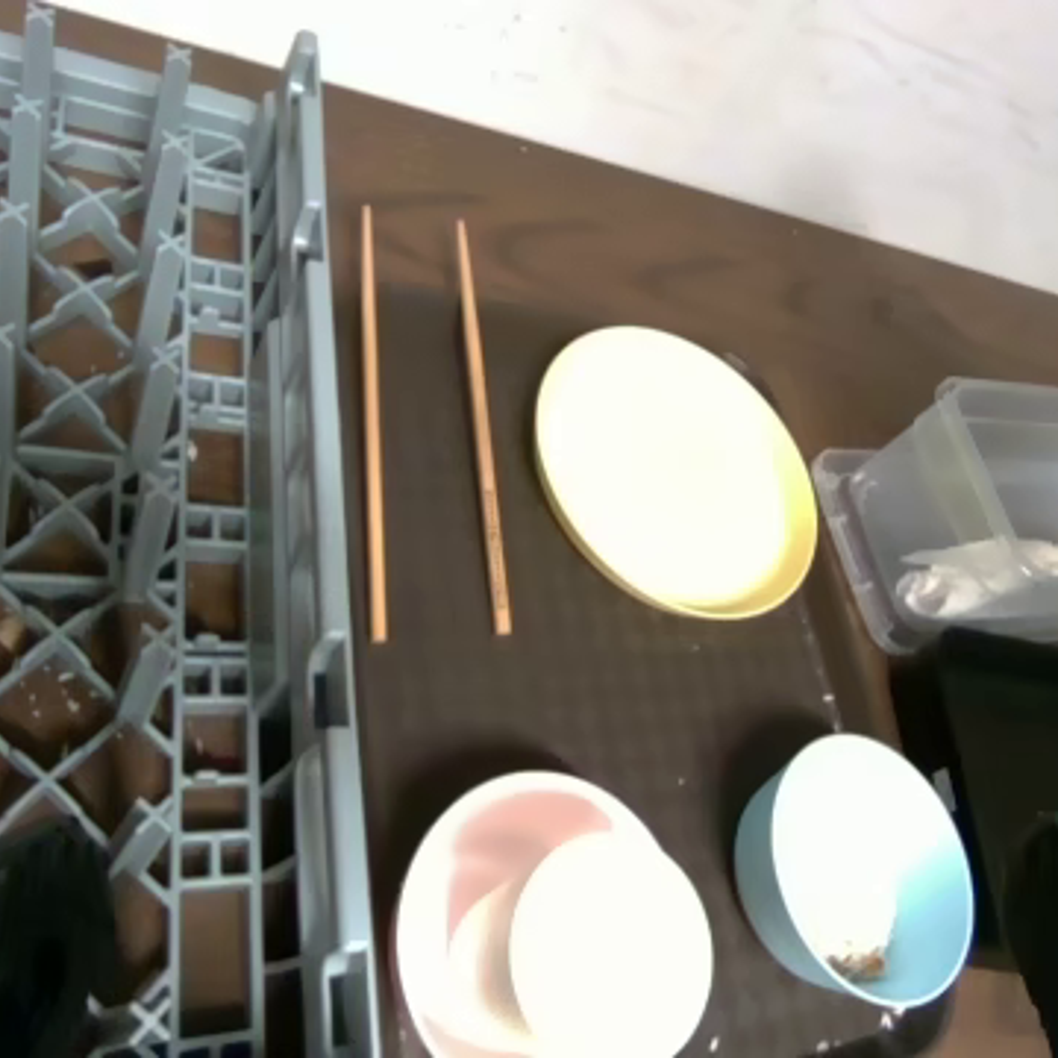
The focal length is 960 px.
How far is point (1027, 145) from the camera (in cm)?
71.5
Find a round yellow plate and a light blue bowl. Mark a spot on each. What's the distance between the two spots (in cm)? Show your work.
Round yellow plate: pixel (671, 468), depth ≈ 55.3 cm
Light blue bowl: pixel (853, 797), depth ≈ 47.8 cm
Offset across the image ≈ 18.9 cm
Depth offset = 55.3 − 47.8 = 7.5 cm
Straight-line distance = √(offset across the image² + depth offset²) = √(18.9² + 7.5²) = 20.3 cm
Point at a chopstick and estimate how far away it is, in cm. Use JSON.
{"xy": [468, 307], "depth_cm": 51.7}
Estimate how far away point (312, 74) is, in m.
0.427
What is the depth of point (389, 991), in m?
0.353
